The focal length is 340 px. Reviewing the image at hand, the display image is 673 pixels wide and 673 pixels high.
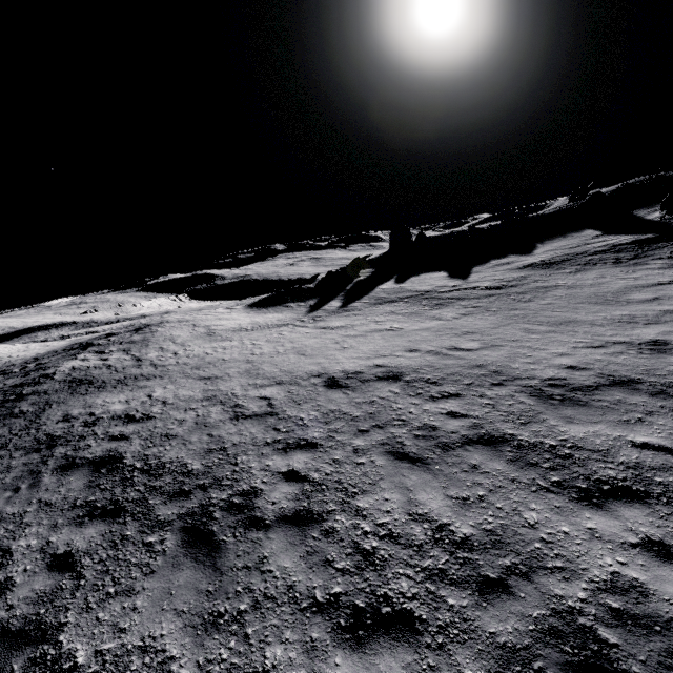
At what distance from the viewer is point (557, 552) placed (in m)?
4.68

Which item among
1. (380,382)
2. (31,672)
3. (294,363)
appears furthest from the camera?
(294,363)

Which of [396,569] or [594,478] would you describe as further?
[594,478]

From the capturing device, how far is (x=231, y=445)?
840 cm

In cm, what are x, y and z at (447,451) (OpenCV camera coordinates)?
(231, 240, 700)

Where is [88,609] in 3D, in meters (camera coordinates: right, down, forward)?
(-3.65, 4.02, 4.95)

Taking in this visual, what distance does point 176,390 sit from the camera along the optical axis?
12.5 meters

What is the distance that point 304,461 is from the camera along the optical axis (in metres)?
7.43

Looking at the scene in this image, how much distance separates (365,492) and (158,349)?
52.1ft

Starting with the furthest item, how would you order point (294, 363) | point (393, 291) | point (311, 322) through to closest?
point (393, 291)
point (311, 322)
point (294, 363)

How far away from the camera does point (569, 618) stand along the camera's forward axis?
395 cm

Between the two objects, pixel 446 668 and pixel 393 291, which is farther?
pixel 393 291

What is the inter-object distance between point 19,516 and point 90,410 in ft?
17.1

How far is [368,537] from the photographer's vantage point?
5.38 metres

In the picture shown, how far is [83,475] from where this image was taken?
8.03 m

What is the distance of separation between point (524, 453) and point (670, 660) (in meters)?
3.29

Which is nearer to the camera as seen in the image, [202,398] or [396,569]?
[396,569]

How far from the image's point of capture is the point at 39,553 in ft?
19.9

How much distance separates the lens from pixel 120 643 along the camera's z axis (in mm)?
4461

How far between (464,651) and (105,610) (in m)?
4.95

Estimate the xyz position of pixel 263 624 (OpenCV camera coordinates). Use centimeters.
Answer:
(-96, 378, 442)

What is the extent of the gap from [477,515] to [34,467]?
1062 cm

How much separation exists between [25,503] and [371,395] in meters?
8.46
